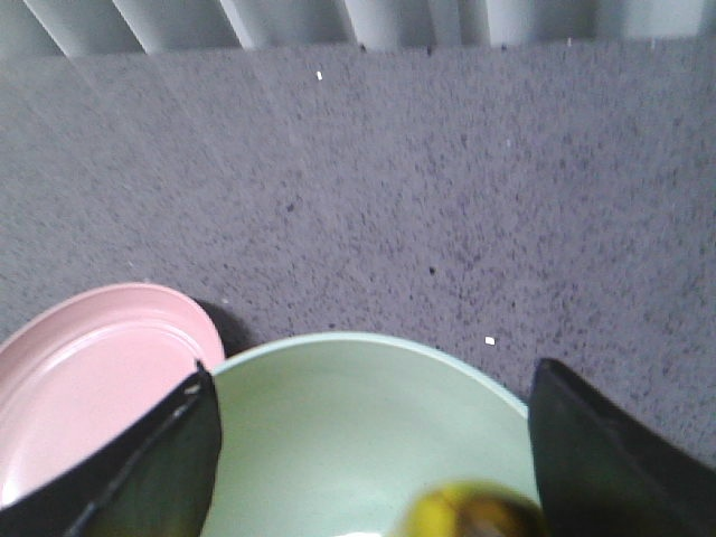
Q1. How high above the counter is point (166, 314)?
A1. 0.6 in

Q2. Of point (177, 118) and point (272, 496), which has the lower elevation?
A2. point (177, 118)

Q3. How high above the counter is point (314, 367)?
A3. 3.4 in

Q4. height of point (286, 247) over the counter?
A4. 0.0 in

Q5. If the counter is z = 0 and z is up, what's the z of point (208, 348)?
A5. 0.8 in

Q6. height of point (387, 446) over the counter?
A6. 1.8 in

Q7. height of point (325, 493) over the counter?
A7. 1.1 in

